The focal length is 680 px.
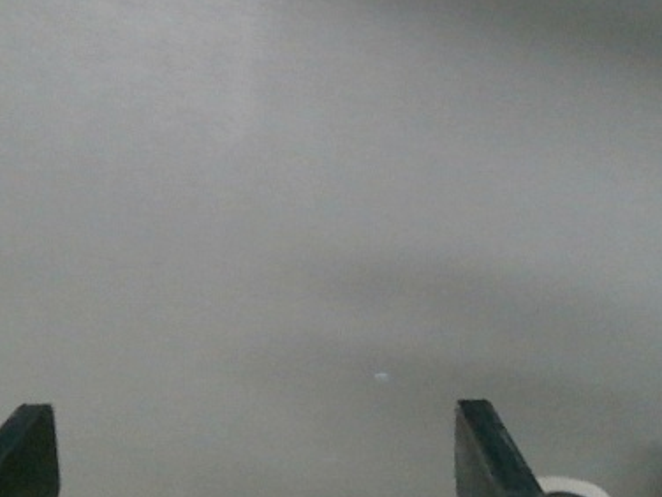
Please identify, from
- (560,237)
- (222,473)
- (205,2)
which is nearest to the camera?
(205,2)

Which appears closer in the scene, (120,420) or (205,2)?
(205,2)

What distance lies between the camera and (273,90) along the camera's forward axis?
0.492 meters

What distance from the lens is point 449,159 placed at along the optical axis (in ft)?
1.649

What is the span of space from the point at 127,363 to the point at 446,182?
0.280 m

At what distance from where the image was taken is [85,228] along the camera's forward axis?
1.676ft

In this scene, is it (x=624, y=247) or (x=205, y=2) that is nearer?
(x=205, y=2)

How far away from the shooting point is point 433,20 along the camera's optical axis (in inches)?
19.01

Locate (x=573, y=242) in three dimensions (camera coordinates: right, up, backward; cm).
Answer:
(17.9, 0.5, -51.5)

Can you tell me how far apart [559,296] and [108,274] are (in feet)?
1.118

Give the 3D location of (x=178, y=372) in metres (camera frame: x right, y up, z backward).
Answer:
(-0.118, -0.095, -0.533)

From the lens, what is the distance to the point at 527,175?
50.5cm

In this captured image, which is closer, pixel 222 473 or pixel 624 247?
pixel 624 247

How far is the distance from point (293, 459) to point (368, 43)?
0.323 meters

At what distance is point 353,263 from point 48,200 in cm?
23.5

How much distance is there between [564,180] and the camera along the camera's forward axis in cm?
50.6

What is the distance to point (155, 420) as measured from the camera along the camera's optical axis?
1.774ft

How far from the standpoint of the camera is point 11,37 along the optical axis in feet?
1.585

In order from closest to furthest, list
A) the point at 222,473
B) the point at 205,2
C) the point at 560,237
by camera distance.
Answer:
the point at 205,2, the point at 560,237, the point at 222,473

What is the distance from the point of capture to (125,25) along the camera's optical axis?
0.482 m

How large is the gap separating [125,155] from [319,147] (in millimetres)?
145

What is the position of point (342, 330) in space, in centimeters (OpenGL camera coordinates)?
(0.8, -6.1, -52.7)

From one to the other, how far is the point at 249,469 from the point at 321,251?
0.183 metres
